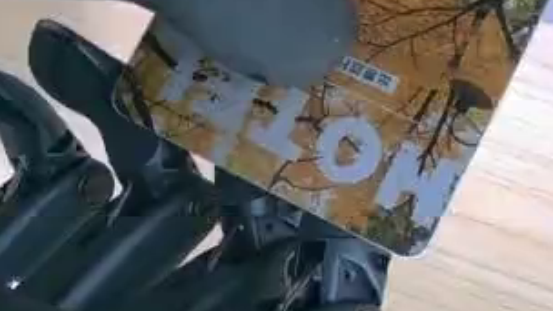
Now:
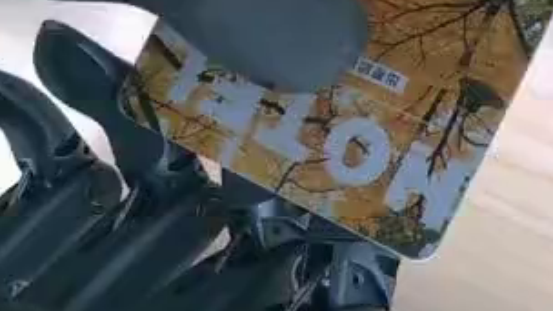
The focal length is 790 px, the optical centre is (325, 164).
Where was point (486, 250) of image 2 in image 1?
out of view
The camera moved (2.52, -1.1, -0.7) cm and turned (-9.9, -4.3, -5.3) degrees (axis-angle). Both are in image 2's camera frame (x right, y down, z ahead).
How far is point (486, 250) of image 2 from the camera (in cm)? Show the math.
In image 1: out of view, so can't triangulate
Estimated depth ≈ 30.2 cm
